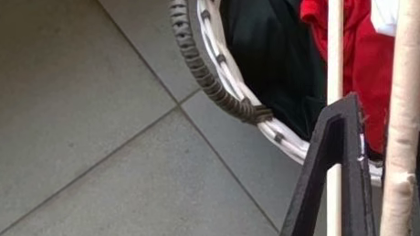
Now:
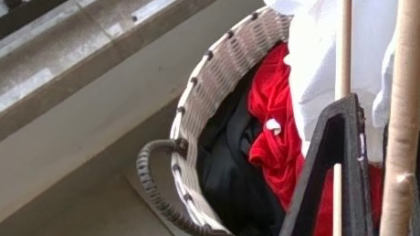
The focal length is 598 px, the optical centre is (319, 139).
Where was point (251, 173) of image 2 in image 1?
[294, 29]
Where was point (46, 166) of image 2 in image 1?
out of view
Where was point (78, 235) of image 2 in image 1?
[20, 43]
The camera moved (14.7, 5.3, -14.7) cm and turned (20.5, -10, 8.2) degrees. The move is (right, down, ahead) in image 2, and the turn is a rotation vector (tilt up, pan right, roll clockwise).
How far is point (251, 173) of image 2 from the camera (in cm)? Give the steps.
Same point in image 1: (294, 29)
Lens distortion: small
Corrected for the turn = (294, 29) rotated by (-20.5, 10, -8.2) degrees = (400, 242)
Parallax in x = 400 - 251 = 149 px
Pixels from centre = 400 - 319 = 81 px
Depth = (focal length * move right - pixels from centre * move ahead) / parallax = (598 * 14.7 - 81 * (-14.7)) / 149 = (8790.6 - (-1190.7)) / 149 = 9981.3 / 149 = 67.0 cm
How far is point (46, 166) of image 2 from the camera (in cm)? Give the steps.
Same point in image 1: out of view, so can't triangulate
Estimated depth ~ 87.9 cm
